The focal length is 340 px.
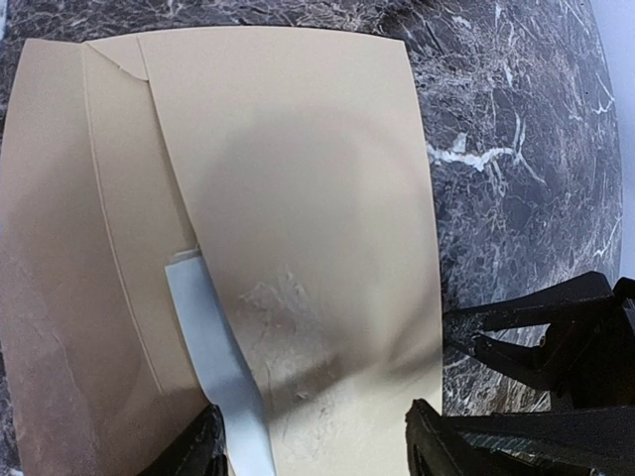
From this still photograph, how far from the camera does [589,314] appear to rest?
4.26 inches

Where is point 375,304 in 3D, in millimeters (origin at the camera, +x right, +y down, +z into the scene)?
(23, 23, 117)

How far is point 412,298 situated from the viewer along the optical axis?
12.7 cm

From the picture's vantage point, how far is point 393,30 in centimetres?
11.5

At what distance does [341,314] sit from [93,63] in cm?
10.6

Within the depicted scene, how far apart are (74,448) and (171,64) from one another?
116 millimetres

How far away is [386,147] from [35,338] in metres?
0.126

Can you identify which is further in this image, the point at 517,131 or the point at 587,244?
the point at 587,244

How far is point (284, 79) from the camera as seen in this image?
0.312ft

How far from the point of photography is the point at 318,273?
105 mm

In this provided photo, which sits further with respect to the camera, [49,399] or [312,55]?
[312,55]

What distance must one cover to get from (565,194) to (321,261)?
0.730 feet

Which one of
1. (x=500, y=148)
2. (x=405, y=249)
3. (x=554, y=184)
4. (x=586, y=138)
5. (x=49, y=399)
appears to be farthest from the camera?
(x=586, y=138)

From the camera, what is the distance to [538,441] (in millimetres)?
73

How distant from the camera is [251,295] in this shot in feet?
0.314

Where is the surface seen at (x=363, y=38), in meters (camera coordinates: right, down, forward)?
(0.020, -0.073, 0.108)

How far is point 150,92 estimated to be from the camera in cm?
7.8
